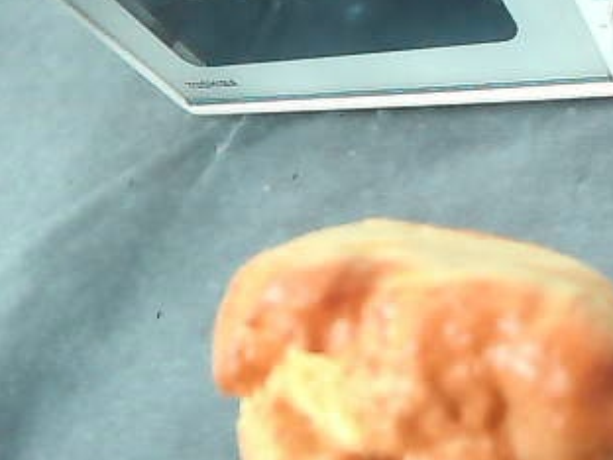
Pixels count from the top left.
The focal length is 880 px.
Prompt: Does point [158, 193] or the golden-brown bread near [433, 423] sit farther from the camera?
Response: Point [158, 193] is further.

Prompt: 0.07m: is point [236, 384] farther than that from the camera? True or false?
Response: true

